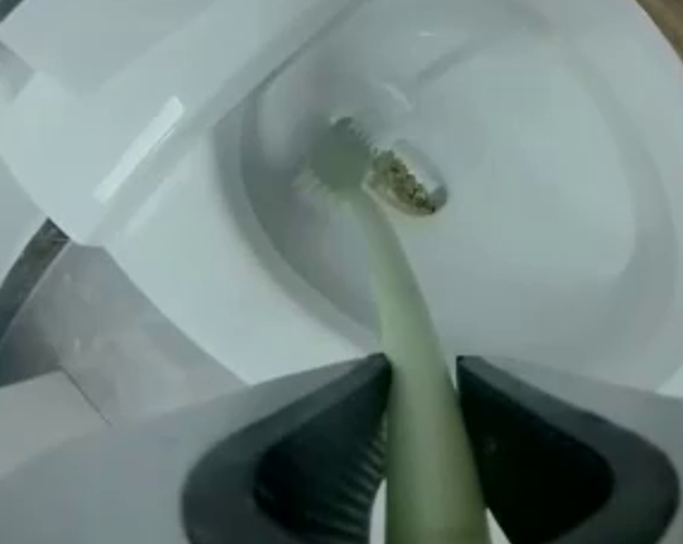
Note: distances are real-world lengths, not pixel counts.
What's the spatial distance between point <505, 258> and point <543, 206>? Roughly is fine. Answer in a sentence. It's about 3in.
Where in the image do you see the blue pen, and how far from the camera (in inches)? I can't answer that: there isn't a blue pen in the photo.
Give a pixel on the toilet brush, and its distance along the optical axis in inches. <414, 361>, 5in
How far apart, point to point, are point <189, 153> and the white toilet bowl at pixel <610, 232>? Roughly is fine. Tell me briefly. 14in or so.
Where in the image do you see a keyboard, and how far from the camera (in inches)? I can't spot any keyboard.
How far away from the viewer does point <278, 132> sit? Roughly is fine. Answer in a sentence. The depth is 12in.
